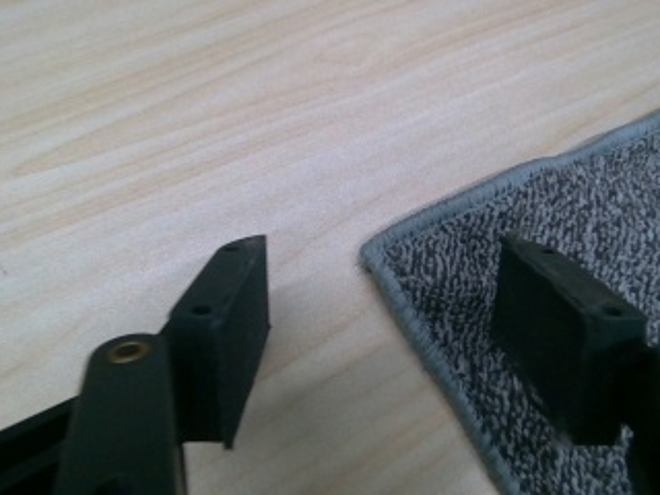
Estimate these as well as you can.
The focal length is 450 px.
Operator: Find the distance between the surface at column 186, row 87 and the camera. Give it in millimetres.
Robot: 135 mm
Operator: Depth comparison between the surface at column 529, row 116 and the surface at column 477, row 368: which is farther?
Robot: The surface at column 529, row 116
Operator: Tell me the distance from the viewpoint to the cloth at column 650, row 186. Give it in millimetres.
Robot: 129 mm
